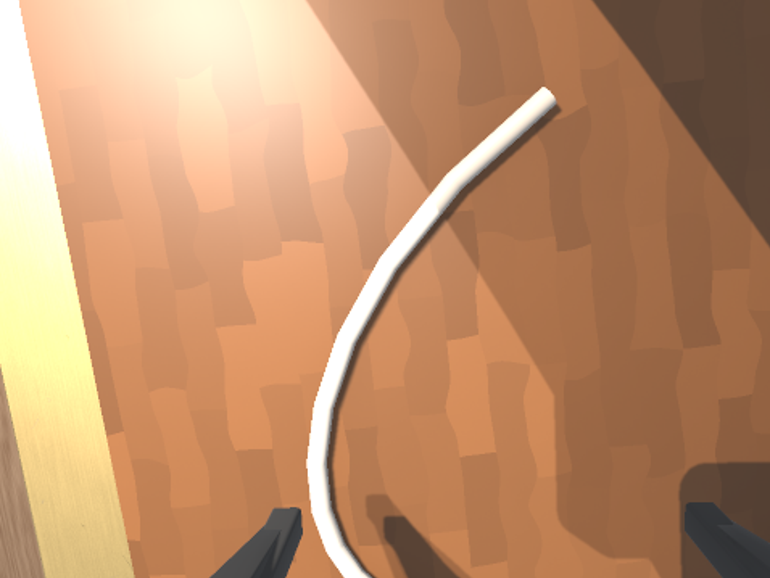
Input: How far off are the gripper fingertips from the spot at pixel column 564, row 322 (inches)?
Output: Roughly 2.5 in
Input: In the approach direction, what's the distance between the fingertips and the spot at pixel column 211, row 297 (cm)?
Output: Roughly 4.5 cm
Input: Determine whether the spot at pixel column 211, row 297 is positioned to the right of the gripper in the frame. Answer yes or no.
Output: No
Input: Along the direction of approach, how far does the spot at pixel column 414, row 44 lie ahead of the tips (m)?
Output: Roughly 0.046 m
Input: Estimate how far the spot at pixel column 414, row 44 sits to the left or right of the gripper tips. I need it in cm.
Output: Left: 1.8 cm
